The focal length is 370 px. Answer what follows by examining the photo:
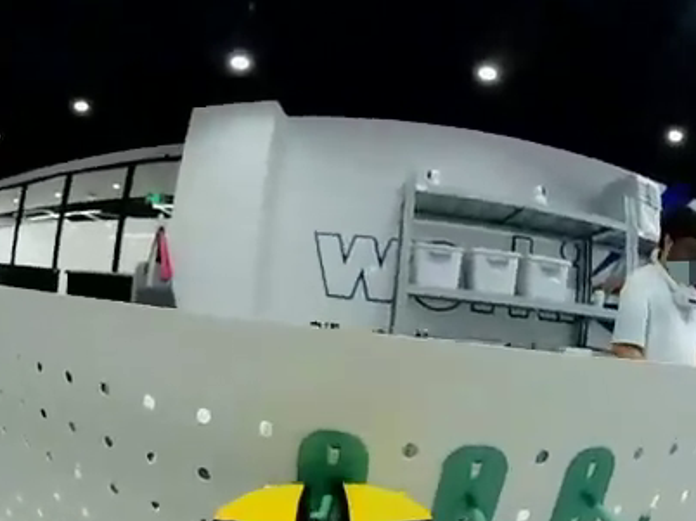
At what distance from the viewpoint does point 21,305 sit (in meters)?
0.136

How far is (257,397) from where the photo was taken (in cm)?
11.8

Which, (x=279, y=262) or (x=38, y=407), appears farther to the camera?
(x=279, y=262)

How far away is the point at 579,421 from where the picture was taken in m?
0.106

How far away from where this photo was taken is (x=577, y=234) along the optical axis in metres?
2.296

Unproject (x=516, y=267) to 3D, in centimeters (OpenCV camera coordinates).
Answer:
(96.1, 1.4, 193.3)

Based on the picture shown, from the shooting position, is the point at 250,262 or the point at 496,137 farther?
the point at 496,137

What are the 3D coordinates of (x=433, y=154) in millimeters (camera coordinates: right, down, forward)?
(643, -804, 2627)

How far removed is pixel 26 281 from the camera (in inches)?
71.25

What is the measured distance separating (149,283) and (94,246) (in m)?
1.710

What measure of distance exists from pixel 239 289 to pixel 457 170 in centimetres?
177.4

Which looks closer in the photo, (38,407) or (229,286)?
(38,407)

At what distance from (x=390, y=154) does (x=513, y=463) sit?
2.686 metres

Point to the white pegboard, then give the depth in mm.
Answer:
(109, 423), 123 mm

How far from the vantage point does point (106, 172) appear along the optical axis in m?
3.301

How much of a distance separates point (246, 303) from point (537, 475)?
2295 millimetres

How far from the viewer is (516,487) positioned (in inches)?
4.14

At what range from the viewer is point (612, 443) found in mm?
103
